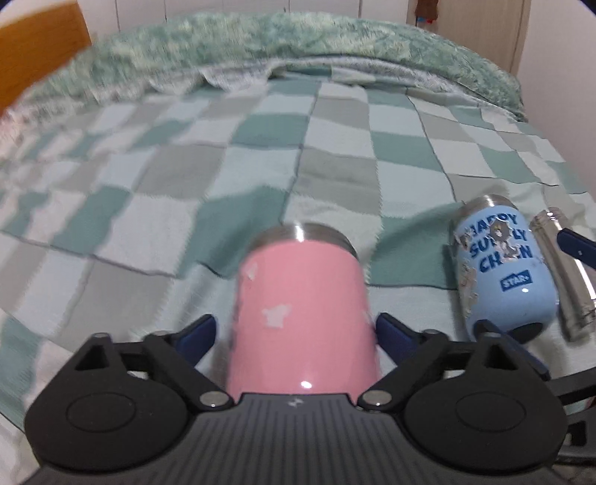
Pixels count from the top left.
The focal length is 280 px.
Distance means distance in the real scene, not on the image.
As the crow flies, the spot at pixel (80, 271) to the spot at pixel (483, 87) is 90.3 centimeters.
The camera depth at the spot at pixel (409, 317) is 20.0 centimeters.
Depth comparison of the spot at pixel (527, 282) and the spot at pixel (80, 271): the farther is the spot at pixel (80, 271).
The distance between the lens and the spot at pixel (366, 234) is 24.4 centimeters.
Depth-wise, of the spot at pixel (483, 87) and the spot at pixel (293, 232), the nearer is the spot at pixel (293, 232).
The range from the camera to the spot at pixel (219, 89) is 51.7 centimeters.
